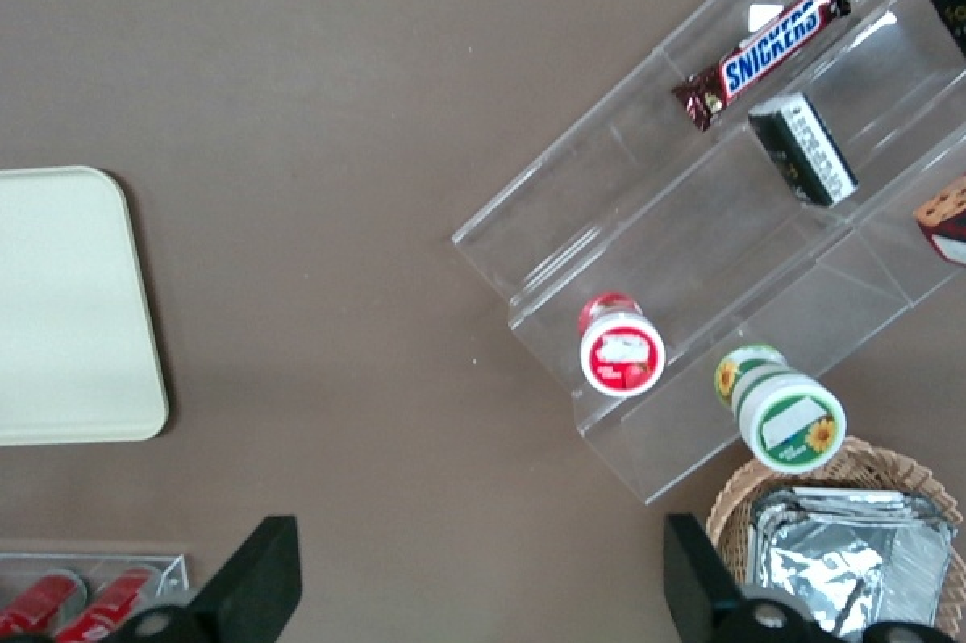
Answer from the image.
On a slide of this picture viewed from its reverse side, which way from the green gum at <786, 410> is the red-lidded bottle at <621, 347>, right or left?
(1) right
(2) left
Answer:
(1) right
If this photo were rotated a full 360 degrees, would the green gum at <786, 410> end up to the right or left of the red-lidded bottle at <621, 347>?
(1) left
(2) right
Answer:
(2) right
